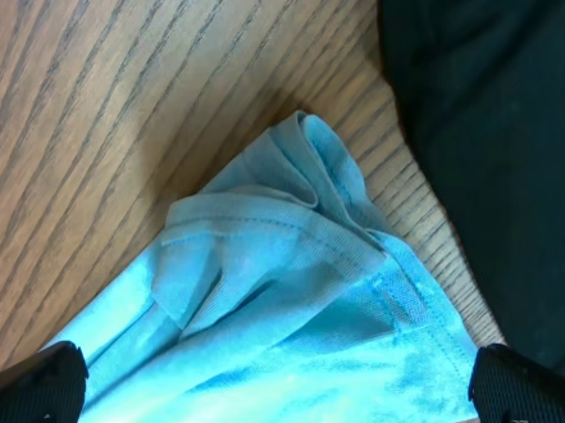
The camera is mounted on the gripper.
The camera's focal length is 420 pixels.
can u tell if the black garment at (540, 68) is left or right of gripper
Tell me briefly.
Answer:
Aligning the TCP with the black garment at (540, 68) requires a shift to the right.
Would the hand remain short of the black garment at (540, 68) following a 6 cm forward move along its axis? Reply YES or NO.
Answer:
YES
